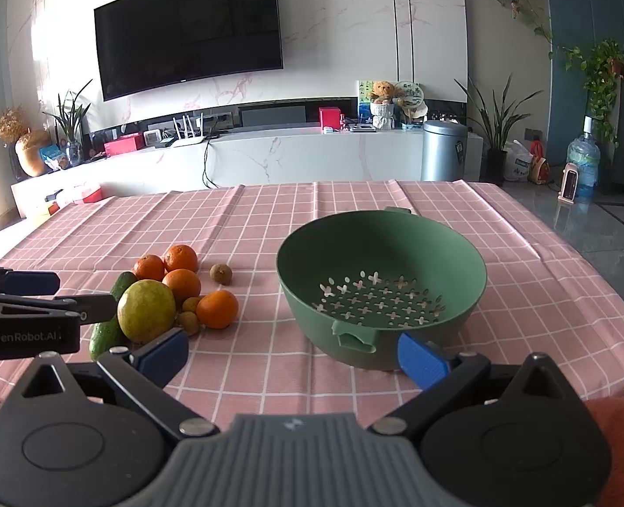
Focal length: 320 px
**Of the spot at pixel (565, 184) and the spot at pixel (248, 327), which lies nearer to the camera?**
the spot at pixel (248, 327)

**Depth comparison between the spot at pixel (293, 389) and the spot at pixel (355, 27): which is farther?**
The spot at pixel (355, 27), it's more distant.

**depth from camera for the spot at pixel (538, 181)**
1.90 m from the camera.

